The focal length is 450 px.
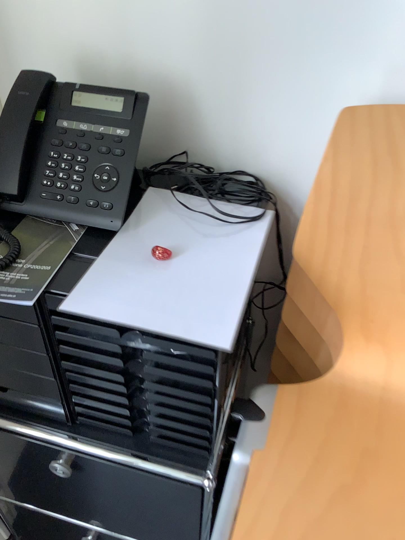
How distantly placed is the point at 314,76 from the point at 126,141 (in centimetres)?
29

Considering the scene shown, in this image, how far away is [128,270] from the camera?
1.95 feet

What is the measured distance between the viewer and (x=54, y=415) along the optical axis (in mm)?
758

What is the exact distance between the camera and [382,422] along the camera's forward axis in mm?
686

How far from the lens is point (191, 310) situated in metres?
0.54

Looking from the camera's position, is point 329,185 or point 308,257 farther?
point 308,257

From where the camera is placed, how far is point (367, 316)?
0.71 m

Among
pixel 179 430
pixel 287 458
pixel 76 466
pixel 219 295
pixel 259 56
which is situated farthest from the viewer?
pixel 76 466

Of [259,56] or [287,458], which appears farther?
[259,56]

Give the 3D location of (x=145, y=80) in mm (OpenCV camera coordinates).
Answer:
(-95, -311, 757)

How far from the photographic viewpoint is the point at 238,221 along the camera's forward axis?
69 cm

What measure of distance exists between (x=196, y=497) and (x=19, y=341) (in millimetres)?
380

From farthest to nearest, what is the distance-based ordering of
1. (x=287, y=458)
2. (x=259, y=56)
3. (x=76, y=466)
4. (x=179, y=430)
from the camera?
(x=76, y=466), (x=179, y=430), (x=259, y=56), (x=287, y=458)

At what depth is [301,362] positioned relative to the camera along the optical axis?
2.89 ft

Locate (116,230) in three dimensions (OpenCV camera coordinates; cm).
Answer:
(-13, -5, 66)

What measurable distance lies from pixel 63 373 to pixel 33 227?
226 millimetres

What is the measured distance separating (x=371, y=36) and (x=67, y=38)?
485 mm

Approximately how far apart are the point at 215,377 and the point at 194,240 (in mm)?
430

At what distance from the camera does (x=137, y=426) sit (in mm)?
743

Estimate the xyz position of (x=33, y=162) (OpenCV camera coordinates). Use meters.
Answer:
(-0.25, -0.15, 0.67)

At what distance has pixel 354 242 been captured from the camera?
0.66 m

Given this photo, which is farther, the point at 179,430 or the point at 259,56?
the point at 179,430

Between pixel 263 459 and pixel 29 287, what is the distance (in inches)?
15.1
